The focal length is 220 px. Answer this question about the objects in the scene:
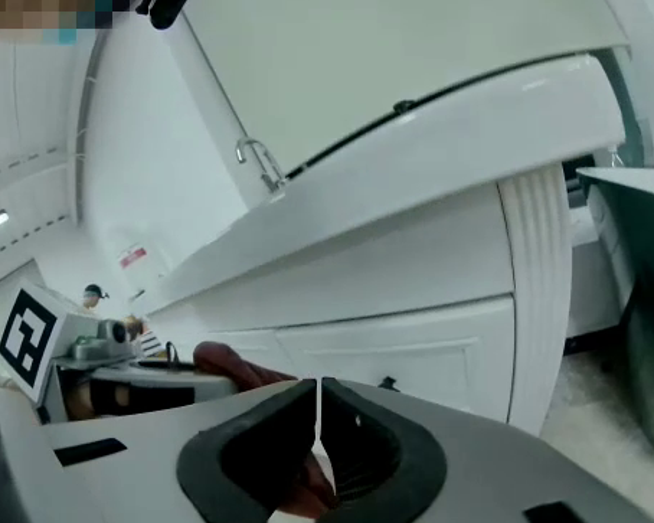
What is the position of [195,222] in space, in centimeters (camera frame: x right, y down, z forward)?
(-70.3, -21.7, 105.5)

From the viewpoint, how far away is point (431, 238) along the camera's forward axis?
0.158m

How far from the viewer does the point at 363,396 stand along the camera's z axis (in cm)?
8.1

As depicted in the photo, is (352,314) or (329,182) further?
(352,314)

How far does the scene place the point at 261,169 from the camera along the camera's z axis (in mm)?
913

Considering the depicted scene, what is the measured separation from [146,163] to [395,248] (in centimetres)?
157.2

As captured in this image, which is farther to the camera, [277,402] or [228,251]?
[228,251]

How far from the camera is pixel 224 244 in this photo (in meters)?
0.190

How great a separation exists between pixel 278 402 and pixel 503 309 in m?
0.188

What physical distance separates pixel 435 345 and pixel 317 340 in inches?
5.61

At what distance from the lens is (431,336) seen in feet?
0.645

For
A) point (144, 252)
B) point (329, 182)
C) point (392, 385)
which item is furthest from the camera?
point (144, 252)

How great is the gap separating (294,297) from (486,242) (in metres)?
0.196

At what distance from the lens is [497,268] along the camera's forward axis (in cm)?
14.6

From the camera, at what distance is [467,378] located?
0.654 feet

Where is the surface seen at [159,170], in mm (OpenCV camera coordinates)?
(-953, -538, 1021)

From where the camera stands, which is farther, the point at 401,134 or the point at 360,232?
the point at 360,232

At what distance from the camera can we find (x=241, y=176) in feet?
2.735

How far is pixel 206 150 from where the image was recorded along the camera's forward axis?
820 mm

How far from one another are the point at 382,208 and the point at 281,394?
110 millimetres

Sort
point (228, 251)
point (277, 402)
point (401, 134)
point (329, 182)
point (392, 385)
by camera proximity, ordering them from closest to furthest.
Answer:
point (277, 402) < point (401, 134) < point (329, 182) < point (228, 251) < point (392, 385)

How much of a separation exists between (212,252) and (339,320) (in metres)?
0.156

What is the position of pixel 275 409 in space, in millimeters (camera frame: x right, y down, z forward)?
(-19, 57, 72)
